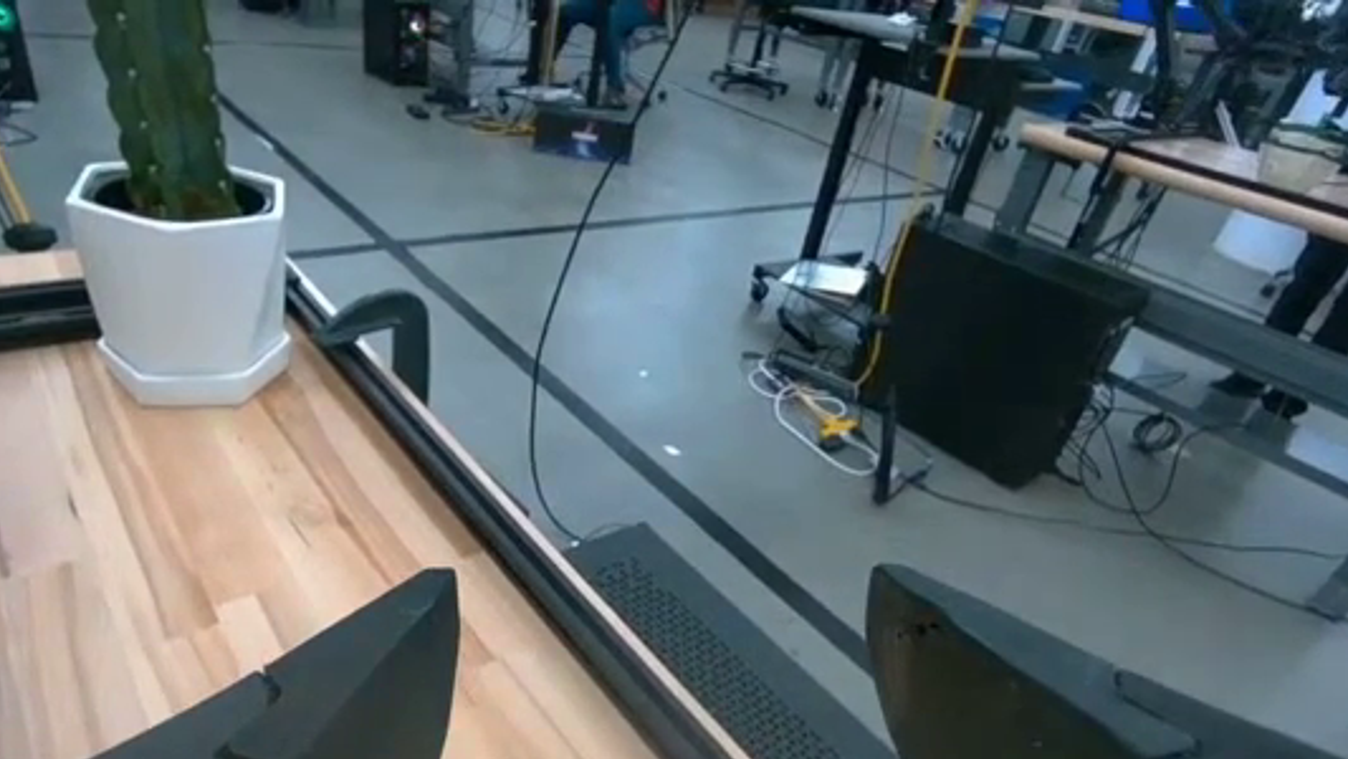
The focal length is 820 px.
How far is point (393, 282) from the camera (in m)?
2.837
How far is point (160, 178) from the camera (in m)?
0.525
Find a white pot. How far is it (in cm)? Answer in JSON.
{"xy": [183, 277], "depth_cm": 52.4}
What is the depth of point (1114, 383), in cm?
224.6
